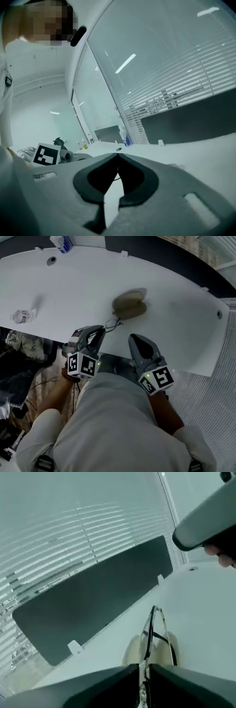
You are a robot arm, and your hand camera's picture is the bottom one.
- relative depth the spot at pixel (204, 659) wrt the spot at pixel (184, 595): -28.0 cm
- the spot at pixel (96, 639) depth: 52.3 cm
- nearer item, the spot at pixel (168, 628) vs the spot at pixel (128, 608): the spot at pixel (168, 628)
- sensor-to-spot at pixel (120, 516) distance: 61.9 cm
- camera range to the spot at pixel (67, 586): 46.8 cm
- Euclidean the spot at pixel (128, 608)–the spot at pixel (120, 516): 42.6 cm
